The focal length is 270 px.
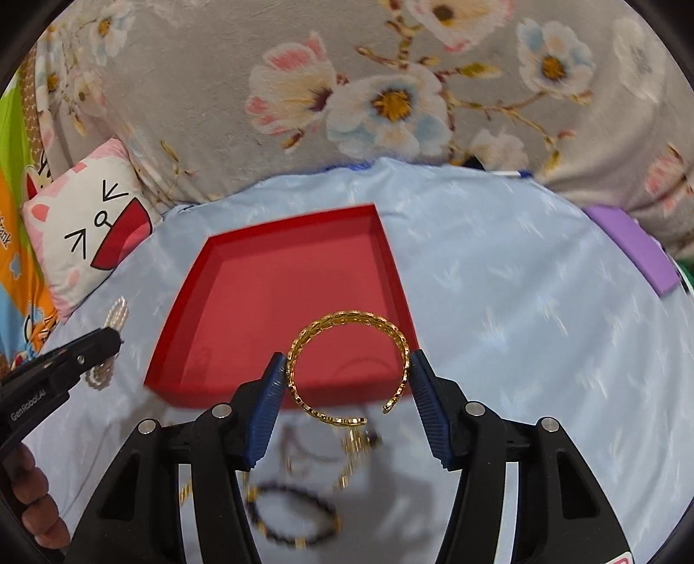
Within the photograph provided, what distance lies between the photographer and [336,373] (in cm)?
23.0

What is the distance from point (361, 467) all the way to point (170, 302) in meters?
0.338

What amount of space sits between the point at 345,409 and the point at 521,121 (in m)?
0.523

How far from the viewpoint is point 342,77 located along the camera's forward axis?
1.096 feet

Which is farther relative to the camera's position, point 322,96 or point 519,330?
point 322,96

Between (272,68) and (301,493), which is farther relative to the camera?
(272,68)

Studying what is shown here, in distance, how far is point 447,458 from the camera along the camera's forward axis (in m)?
0.061

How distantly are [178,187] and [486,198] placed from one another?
65.7 centimetres

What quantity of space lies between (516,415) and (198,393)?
0.852ft

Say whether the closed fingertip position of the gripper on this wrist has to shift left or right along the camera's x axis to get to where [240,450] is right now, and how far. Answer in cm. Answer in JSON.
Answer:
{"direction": "left", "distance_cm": 3.0}

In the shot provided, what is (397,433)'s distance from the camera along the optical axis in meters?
0.184

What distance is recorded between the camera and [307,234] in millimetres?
358

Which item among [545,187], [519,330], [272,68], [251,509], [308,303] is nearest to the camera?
[251,509]

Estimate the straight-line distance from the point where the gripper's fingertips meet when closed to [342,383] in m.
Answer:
0.050

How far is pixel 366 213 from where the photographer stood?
343 mm

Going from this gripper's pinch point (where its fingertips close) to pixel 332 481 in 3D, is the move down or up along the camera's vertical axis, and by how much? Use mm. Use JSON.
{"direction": "down", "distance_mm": 102}

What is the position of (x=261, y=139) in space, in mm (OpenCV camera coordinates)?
(-168, -294, 441)

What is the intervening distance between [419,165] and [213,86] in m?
0.424

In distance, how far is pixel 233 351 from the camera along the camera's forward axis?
0.849 feet

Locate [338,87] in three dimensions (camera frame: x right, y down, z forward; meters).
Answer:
(-0.017, -0.338, 0.352)

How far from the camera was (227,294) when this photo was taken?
32.2 centimetres

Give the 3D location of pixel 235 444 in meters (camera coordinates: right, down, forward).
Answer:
(-0.032, 0.042, 0.061)

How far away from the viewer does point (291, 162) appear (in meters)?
0.487

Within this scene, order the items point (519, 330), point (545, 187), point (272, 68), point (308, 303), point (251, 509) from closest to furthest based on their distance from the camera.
point (251, 509) → point (519, 330) → point (308, 303) → point (272, 68) → point (545, 187)

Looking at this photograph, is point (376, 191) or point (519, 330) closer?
point (519, 330)

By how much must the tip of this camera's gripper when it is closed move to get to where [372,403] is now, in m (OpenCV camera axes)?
(0.018, 0.052, 0.072)

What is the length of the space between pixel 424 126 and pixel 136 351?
57.7 centimetres
